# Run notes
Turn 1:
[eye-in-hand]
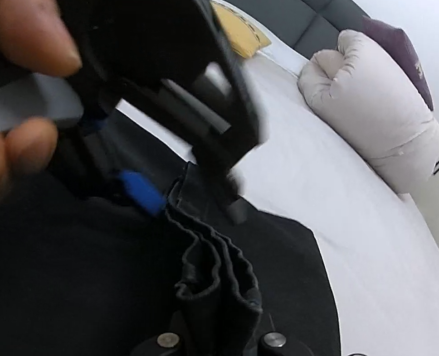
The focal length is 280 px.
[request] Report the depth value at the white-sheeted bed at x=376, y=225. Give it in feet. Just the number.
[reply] 2.0
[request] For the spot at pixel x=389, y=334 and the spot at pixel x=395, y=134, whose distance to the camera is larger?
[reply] spot at pixel x=395, y=134
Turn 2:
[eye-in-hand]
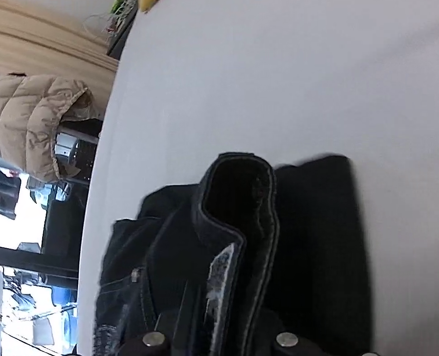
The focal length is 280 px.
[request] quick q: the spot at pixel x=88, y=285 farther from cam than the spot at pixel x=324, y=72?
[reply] Yes.
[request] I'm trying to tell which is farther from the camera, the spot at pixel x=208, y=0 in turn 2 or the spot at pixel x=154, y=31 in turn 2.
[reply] spot at pixel x=154, y=31 in turn 2
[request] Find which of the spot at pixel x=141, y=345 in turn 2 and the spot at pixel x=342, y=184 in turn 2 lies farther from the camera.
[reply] spot at pixel x=342, y=184 in turn 2
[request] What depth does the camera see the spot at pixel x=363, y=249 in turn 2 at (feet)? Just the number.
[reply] 0.4
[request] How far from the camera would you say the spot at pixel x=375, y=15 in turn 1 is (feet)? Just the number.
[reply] 5.5
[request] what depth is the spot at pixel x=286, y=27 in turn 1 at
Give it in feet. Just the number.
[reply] 5.6
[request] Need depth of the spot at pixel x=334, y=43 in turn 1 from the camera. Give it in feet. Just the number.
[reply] 5.8
